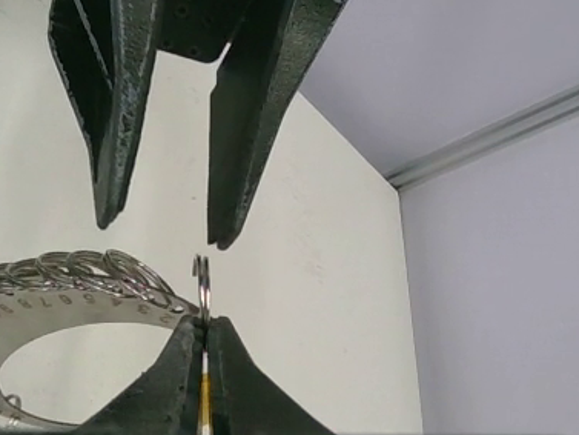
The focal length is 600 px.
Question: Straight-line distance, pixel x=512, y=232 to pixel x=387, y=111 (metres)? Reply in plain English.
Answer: The distance from pixel x=512, y=232 to pixel x=387, y=111 is 0.250 metres.

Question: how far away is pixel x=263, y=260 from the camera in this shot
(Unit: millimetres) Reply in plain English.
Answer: Relative to the camera, pixel x=263, y=260 sits at a depth of 614 millimetres.

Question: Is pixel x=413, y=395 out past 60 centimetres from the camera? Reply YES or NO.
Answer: YES

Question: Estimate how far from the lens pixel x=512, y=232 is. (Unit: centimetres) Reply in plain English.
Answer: Along the camera's viewing axis, pixel x=512, y=232 is 86.0 centimetres out.

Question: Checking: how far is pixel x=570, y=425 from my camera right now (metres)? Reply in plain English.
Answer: Pixel x=570, y=425 is at a depth of 0.691 metres.

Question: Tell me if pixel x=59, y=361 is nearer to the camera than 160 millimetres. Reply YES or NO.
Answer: NO

